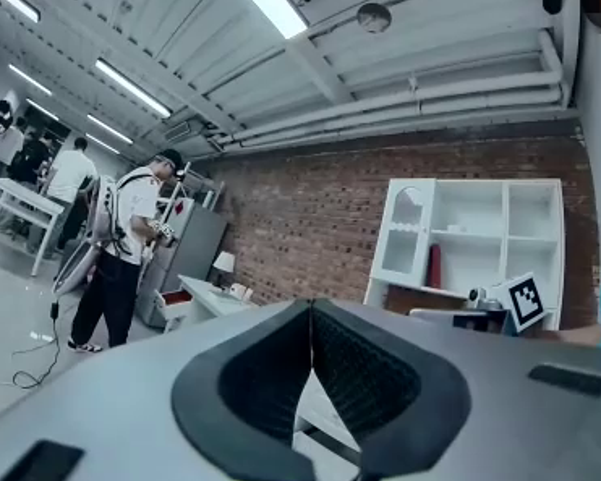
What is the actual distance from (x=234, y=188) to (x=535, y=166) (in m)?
3.303

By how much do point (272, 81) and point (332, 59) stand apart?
789mm

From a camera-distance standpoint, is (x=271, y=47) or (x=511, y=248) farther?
(x=271, y=47)

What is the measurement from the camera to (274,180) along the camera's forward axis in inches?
110.89

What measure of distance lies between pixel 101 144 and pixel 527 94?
8.267 metres

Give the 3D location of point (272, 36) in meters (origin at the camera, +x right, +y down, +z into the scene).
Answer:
(-0.260, -1.737, 1.642)

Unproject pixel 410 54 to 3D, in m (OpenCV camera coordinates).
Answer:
(0.865, -1.410, 1.435)

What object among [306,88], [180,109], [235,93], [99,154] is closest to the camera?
[306,88]

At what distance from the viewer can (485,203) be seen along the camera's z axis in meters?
1.285

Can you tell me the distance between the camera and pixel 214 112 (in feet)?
10.018

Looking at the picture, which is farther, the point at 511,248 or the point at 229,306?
the point at 229,306

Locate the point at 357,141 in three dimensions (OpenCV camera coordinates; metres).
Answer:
(0.559, -0.957, 2.219)

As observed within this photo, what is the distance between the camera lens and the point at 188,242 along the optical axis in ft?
8.815

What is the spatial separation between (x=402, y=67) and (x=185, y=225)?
8.826 ft

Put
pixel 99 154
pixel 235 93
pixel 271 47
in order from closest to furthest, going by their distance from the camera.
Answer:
pixel 271 47, pixel 235 93, pixel 99 154

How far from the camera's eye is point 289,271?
228.4 centimetres

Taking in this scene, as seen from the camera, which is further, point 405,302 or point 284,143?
point 284,143

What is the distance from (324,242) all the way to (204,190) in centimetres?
186.6

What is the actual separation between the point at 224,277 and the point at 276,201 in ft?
3.507

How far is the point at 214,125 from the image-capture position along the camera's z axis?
11.374 ft

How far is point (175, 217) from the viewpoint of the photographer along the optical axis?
277.1 cm

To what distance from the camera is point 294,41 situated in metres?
1.477

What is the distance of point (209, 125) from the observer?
3.503 m
